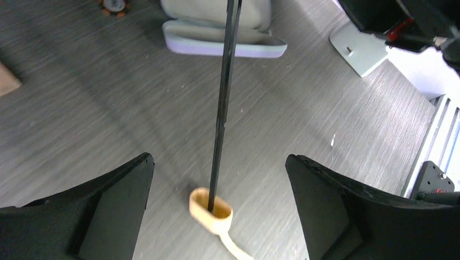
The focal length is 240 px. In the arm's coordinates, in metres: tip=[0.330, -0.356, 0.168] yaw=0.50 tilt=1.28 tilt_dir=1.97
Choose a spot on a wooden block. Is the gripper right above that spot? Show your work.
Wooden block: at (10, 83)
Spot straight below the gripper: (186, 191)
Offset right in the picture ≈ -0.199 m
Offset up in the picture ≈ 0.102 m
Picture right, in the arm's axes = (cos(yaw), sin(yaw)) = (cos(0.50), sin(0.50)) = (0.878, 0.479)
Picture up, in the arm's axes = (-sin(yaw), cos(yaw)) = (-0.479, 0.878)
Move = offset right × picture right + offset up × picture up = -0.199 × (0.878, 0.479) + 0.102 × (-0.479, 0.878) = (-0.224, -0.006) m
New position = tip + move = (0.330, -0.356) + (-0.224, -0.006) = (0.106, -0.362) m
Distance to move = √((-0.224)² + (-0.006)²) = 0.224 m
Lined up (within 0.02 m)? 0.224 ≥ 0.02, so no
